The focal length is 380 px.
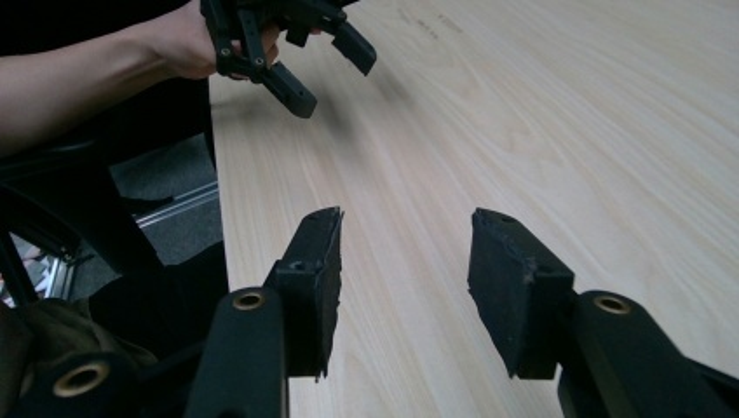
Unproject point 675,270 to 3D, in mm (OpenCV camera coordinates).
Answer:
(173, 35, 213)

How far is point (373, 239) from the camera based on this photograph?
0.274 metres

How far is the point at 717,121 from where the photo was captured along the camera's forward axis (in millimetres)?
267

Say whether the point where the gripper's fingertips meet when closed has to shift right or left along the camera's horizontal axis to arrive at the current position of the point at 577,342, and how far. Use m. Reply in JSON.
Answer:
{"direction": "right", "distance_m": 0.028}

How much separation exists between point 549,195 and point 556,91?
0.115 meters

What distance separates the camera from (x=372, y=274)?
25.7 cm

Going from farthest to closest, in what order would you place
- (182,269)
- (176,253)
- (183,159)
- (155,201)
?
1. (183,159)
2. (155,201)
3. (176,253)
4. (182,269)

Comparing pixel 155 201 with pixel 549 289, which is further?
pixel 155 201

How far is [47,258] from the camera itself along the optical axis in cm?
127.9

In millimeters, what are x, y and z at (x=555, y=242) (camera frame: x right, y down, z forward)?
(118, 22, 240)

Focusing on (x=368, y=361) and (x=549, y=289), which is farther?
(x=368, y=361)

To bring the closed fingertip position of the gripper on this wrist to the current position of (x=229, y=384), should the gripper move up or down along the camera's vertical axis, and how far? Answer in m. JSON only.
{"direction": "down", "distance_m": 0.017}

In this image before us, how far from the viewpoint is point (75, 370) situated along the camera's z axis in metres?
0.056

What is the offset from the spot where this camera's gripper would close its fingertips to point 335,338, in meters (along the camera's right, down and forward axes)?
(-0.030, 0.074, 0.123)

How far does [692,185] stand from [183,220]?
134.0cm

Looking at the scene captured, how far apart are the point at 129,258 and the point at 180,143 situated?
1.116 metres

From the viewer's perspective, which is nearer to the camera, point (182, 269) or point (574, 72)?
point (574, 72)

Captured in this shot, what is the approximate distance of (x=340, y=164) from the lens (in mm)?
330

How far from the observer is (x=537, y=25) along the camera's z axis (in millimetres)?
386

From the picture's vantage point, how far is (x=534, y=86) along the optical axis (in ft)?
1.087

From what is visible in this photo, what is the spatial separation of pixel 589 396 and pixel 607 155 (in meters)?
0.256

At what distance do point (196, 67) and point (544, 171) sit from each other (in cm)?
30.0

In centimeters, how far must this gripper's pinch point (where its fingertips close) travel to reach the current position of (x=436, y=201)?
17.5

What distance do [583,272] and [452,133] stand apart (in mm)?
152

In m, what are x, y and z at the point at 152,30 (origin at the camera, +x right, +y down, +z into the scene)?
(-0.187, -0.154, 0.325)

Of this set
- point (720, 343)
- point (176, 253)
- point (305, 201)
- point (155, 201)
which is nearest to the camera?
point (720, 343)

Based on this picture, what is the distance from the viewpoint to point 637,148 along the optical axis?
0.878 ft
